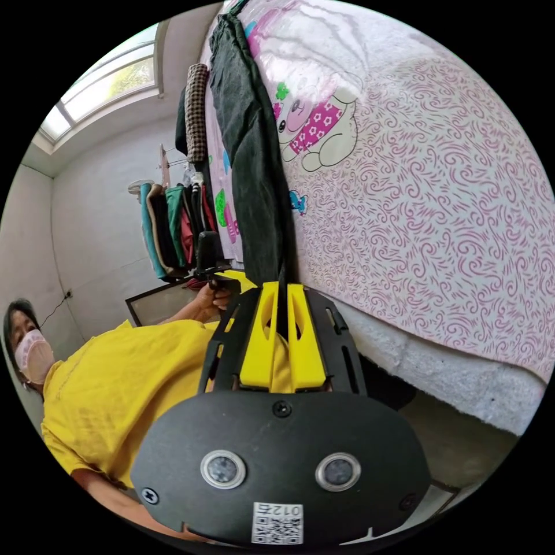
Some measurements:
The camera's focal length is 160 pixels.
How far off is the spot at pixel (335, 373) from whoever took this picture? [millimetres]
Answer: 61 millimetres or so.
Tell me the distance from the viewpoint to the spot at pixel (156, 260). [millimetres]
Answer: Roughly 623 millimetres from the viewpoint.
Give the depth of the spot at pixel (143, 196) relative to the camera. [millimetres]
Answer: Roughly 547 millimetres.
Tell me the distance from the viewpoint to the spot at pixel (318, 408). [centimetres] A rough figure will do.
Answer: Around 4 centimetres.
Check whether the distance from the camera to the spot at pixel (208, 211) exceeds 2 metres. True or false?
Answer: False
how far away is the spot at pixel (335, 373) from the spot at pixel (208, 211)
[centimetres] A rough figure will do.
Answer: approx 80 centimetres
